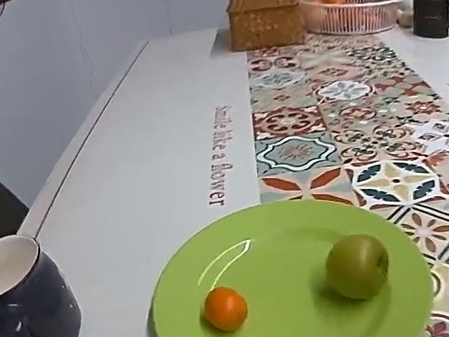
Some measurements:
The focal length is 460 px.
What's the actual width across the green apple at (x=356, y=264)? Use mm. Roughly is fine.
46
Find the depth of the dark blue mug at (x=22, y=305). Use mm. Roughly is fine.
299
What is the depth value of the patterned runner? Use mm. Roughly is fine.
605
